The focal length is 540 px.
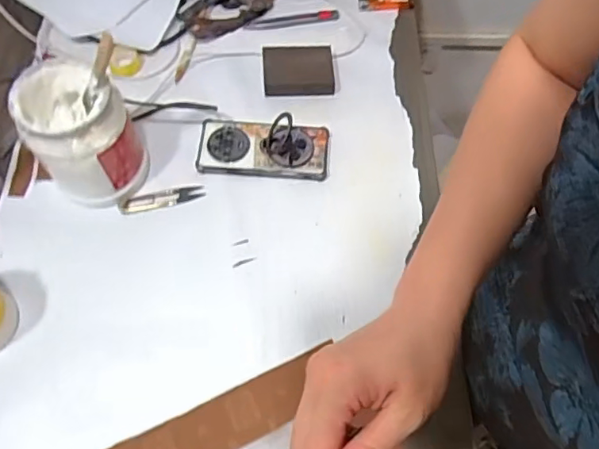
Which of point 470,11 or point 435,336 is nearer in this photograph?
point 435,336

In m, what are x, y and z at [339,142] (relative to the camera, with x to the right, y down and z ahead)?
(0.057, -0.115, 0.759)

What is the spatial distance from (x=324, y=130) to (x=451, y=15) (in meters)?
0.80

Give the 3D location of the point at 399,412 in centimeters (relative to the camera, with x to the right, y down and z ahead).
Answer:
(5.7, 10.6, 30.0)

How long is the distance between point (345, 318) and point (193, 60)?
0.46m

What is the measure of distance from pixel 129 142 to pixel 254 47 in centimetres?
28.4

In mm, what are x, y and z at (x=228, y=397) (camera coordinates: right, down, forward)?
(-77, 192, 596)

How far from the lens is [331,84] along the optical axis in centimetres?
80.6

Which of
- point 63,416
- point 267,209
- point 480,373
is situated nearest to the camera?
point 480,373

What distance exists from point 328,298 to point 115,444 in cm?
28.0

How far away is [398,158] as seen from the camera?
74.4 centimetres

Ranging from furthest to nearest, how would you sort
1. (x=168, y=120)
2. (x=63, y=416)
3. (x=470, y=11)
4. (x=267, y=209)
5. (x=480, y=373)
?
(x=470, y=11)
(x=168, y=120)
(x=267, y=209)
(x=63, y=416)
(x=480, y=373)

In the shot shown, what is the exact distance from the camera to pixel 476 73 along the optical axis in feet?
4.86

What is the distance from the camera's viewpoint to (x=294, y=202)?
2.324ft

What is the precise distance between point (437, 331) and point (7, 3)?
0.84m

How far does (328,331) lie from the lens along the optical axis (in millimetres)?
630

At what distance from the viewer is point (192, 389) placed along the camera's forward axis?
59.8 centimetres

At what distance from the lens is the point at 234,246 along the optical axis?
68.2 centimetres

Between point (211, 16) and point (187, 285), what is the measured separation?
0.46m

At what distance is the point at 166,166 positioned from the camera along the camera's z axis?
0.73 meters

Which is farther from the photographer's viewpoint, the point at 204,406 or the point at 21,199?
the point at 21,199

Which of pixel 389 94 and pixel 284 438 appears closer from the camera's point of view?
pixel 284 438

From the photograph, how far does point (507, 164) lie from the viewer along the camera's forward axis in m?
0.35
